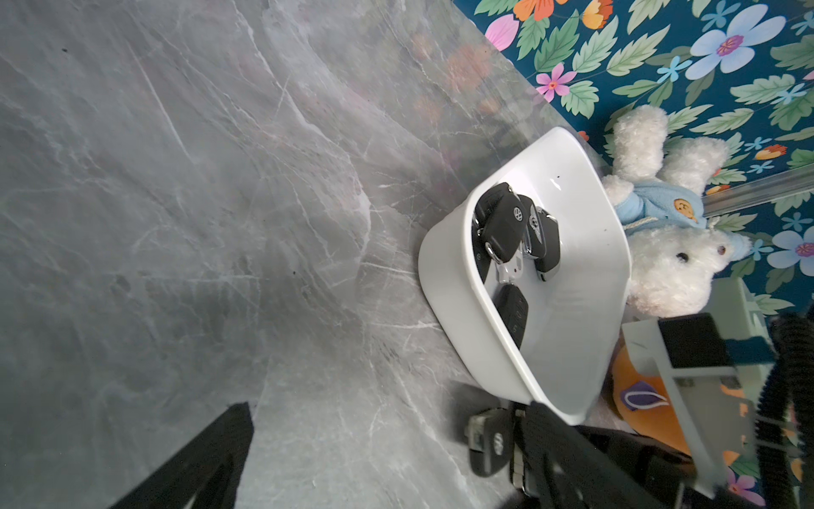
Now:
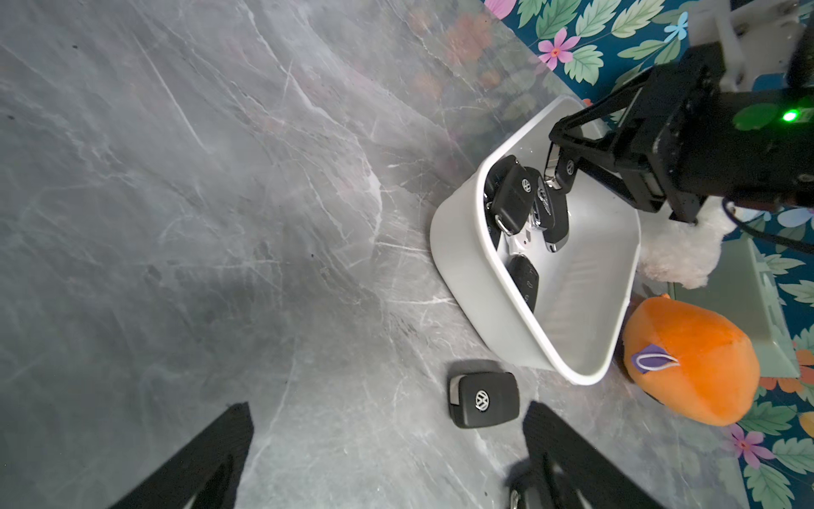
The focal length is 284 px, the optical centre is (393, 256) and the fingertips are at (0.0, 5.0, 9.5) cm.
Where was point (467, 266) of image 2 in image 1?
[453, 293]
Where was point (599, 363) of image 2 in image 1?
[585, 398]
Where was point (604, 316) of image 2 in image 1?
[591, 350]
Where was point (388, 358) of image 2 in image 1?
[367, 384]
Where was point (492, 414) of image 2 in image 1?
[474, 448]
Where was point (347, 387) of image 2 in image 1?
[321, 413]
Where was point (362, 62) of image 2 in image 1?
[360, 83]
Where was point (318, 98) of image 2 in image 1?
[312, 115]
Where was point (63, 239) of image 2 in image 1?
[28, 244]
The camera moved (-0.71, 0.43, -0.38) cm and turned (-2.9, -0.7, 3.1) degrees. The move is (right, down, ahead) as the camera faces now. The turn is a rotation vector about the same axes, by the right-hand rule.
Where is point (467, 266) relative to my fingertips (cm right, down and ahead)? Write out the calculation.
Match in image 1: (453, 293)
Lens distortion: small
Corrected for the turn = (453, 293) rotated by (2.9, 0.7, -3.1) degrees = (458, 275)
Disparity in x = 458 - 467 = -9 px, too small to triangulate
Depth by eye ~ 18.9 cm
Right of the camera = (x - centre x) * depth / focal length = (467 - 393) * 18.9 / 284 = 4.9 cm
Down from the camera = (y - centre y) * depth / focal length = (266 - 256) * 18.9 / 284 = 0.7 cm
Offset = (right, down, depth) - fingertips = (4.9, 0.7, 18.9) - (0.0, 5.0, 9.5) = (4.9, -4.3, 9.4) cm
Between the fingers? no
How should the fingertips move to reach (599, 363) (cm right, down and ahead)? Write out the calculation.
Match in image 1: (585, 398)
Lens distortion: small, but non-square pixels can throw off triangulation
Depth by eye ~ 19.8 cm
Right of the camera ~ 14.4 cm
Down from the camera ~ 7.0 cm
Offset = (right, down, depth) - fingertips = (14.4, 7.0, 19.8) - (0.0, 5.0, 9.5) = (14.4, 2.0, 10.3) cm
Between the fingers? no
